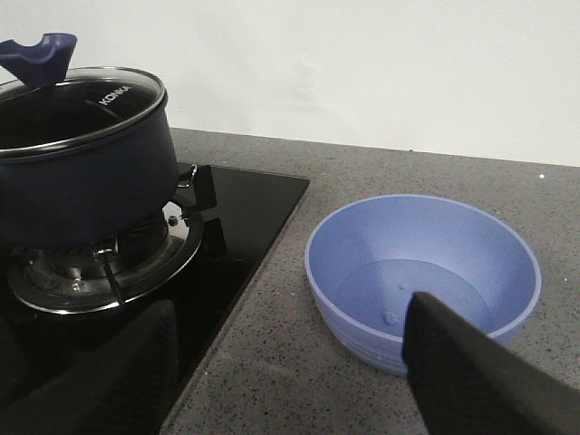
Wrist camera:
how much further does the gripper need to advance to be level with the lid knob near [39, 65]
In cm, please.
About 26 cm, forward only.
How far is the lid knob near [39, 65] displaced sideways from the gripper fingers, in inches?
From here, 7 in left.
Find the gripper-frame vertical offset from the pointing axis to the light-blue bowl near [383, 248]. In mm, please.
Move the gripper 92 mm down.
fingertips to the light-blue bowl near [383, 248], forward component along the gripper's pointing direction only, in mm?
About 238 mm.
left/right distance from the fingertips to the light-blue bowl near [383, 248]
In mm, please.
My estimate is 79 mm right.
